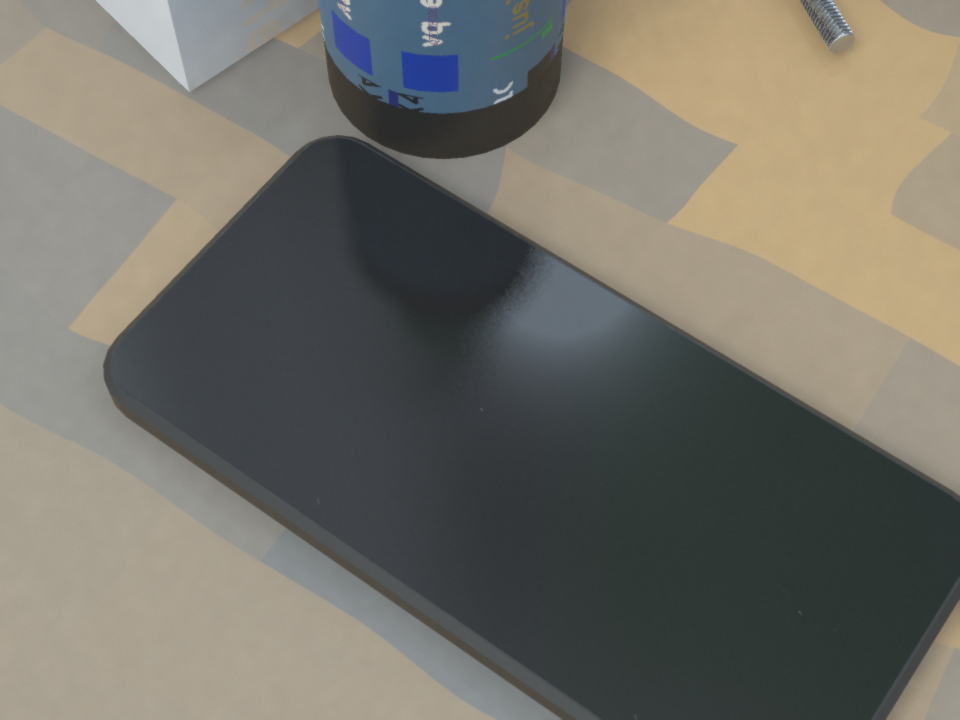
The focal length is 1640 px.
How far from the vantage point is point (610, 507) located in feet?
0.938

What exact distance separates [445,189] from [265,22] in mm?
57

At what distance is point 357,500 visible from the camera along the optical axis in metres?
0.287

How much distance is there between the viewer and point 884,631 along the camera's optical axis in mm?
275

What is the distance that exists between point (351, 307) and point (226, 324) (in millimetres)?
23

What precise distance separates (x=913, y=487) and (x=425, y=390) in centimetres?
8.8

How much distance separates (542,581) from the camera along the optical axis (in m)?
0.279

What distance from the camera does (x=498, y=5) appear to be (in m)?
0.297

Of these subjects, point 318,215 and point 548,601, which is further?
point 318,215

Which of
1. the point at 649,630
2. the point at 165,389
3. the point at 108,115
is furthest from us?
the point at 108,115

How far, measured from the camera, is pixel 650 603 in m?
0.277

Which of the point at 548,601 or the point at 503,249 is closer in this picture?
the point at 548,601

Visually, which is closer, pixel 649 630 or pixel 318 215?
pixel 649 630

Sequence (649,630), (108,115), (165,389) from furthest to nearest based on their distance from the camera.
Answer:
1. (108,115)
2. (165,389)
3. (649,630)

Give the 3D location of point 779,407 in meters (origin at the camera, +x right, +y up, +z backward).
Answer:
(0.054, -0.009, -0.296)

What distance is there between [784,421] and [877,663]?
4.7 centimetres

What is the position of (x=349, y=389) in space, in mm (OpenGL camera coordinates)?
(-24, -5, -298)

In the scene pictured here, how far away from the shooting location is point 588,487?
0.288 m

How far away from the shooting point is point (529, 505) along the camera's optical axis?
0.939 feet

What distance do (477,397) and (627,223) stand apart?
54 mm

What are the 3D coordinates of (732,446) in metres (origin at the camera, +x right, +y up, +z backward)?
(0.045, -0.015, -0.292)

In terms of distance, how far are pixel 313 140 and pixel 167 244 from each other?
1.40 inches

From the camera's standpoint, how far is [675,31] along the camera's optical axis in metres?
0.350
